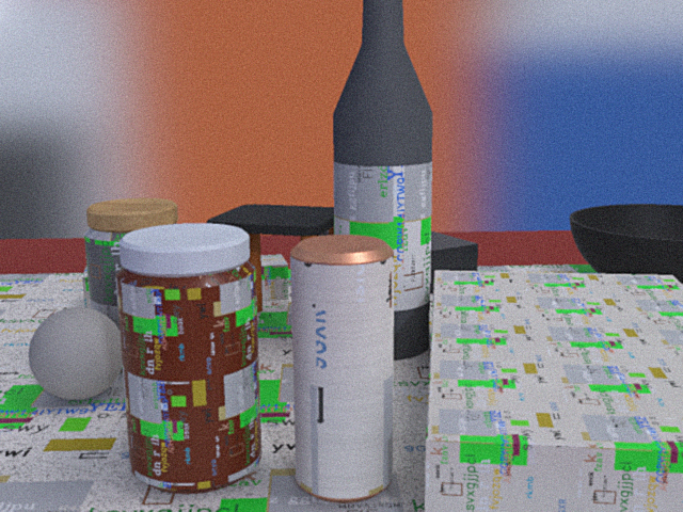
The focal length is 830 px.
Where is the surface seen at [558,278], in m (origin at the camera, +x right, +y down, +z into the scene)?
(0.172, 0.018, 0.653)

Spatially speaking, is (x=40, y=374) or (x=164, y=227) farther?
(x=40, y=374)

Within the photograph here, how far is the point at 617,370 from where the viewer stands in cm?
46.0

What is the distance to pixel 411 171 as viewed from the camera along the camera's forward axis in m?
0.607

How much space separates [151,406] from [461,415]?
0.522 ft

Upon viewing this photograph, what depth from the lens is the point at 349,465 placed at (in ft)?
1.385

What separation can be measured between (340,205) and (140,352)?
0.798 feet

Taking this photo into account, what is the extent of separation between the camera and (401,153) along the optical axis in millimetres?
601

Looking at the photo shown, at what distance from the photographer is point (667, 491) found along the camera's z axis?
37.1cm

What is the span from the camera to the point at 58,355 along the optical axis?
0.535 m

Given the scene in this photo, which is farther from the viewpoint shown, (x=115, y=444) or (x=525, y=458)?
(x=115, y=444)

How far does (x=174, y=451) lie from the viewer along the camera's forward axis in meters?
0.430

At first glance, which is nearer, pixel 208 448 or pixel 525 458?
pixel 525 458

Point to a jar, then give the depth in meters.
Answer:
(190, 355), 0.418 meters

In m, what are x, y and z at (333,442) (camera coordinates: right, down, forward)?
(-0.004, 0.095, 0.420)

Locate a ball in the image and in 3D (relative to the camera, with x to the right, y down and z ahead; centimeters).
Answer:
(76, 353), at (-17.2, 6.3, 53.7)

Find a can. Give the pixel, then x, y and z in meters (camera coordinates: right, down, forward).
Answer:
(343, 366), at (0.001, 0.055, 0.410)

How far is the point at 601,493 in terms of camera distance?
0.376 meters

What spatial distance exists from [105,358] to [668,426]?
349 mm

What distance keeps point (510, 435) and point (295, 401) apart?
0.116 meters
